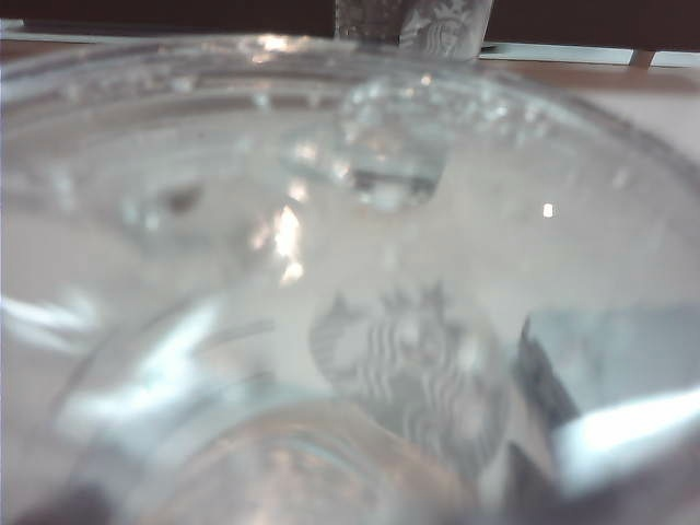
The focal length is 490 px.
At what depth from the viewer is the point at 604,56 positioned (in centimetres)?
62.3

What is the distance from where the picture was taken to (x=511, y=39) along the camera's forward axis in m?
0.568

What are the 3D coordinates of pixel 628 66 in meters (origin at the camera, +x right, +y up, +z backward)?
(0.329, 0.242, -0.610)

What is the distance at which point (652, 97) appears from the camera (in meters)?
0.513

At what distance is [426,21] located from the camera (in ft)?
0.756

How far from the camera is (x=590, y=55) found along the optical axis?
62.2cm

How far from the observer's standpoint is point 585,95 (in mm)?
495

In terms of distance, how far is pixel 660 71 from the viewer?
0.603 m

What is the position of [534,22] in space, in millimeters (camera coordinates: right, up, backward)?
(195, 269, -555)

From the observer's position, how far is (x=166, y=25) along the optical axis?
0.500 meters

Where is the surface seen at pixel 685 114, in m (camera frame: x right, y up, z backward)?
(0.314, 0.144, -0.479)

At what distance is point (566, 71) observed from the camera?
0.559 m
